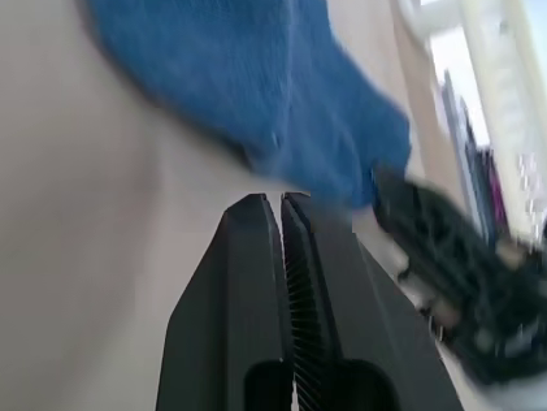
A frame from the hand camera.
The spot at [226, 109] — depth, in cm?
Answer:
13
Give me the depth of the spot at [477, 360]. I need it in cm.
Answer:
22
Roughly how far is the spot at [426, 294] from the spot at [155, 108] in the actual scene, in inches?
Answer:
6
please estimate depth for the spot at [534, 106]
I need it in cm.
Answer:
44
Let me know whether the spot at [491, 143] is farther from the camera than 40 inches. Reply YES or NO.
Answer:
NO
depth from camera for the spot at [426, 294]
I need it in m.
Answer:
0.23
